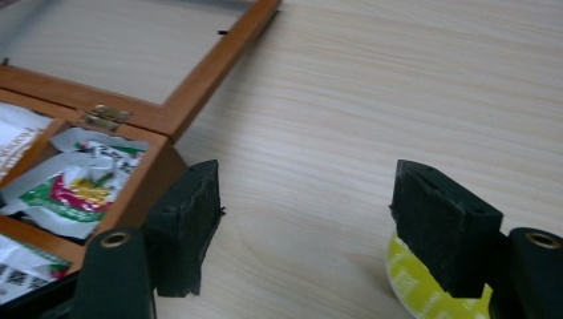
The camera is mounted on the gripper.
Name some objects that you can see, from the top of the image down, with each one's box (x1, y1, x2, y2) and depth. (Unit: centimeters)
brown wooden box: [0, 0, 280, 272]; 16.9 cm
tea bag packet: [0, 129, 147, 239]; 14.4 cm
yellow round object: [386, 234, 493, 319]; 13.0 cm
tea bag packet: [0, 235, 70, 304]; 13.0 cm

